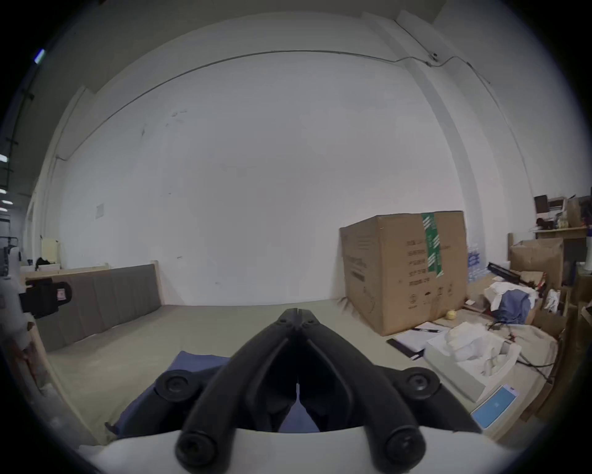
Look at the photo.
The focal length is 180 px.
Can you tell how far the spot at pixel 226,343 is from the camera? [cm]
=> 63.5cm
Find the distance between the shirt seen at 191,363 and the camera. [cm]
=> 46.0cm
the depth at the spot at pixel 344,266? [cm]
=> 119.3cm
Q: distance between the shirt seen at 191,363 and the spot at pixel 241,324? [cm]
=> 39.9cm
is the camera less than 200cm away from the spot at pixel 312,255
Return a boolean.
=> true
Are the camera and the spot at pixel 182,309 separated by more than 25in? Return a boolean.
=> true
